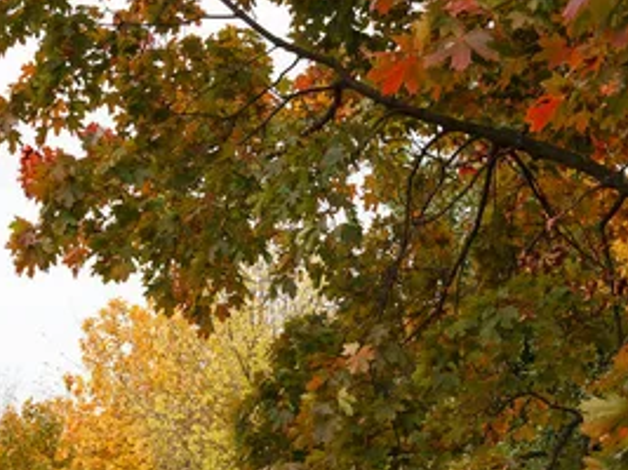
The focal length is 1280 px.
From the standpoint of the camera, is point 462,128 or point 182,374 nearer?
point 462,128

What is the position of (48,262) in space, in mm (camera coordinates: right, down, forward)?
(-1497, 152, 7153)

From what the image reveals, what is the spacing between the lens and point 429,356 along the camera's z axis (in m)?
6.55

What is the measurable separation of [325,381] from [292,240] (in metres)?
0.76

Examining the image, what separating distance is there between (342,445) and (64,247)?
212cm

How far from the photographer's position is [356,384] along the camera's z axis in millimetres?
6095

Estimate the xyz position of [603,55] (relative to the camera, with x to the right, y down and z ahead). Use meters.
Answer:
(0.86, -0.54, 3.93)

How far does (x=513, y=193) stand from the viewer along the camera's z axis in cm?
801

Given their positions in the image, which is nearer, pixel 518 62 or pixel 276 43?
pixel 518 62

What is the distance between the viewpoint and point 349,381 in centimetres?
603

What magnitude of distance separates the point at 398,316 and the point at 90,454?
47.0 ft

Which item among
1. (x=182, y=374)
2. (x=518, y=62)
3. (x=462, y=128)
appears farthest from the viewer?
(x=182, y=374)

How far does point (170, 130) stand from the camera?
7333mm

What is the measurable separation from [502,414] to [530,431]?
0.19 meters

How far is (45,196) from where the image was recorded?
6995mm

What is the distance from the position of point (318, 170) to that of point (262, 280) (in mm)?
17047

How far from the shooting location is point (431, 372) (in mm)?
6480

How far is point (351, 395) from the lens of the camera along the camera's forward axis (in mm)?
5881

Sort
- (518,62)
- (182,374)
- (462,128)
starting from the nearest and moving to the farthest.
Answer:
1. (518,62)
2. (462,128)
3. (182,374)

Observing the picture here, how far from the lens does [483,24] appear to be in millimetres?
4391

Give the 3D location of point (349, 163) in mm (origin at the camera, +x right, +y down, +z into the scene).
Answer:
(169, -347, 6269)

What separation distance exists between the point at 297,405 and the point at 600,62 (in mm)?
3550

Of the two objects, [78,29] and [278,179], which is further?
[78,29]
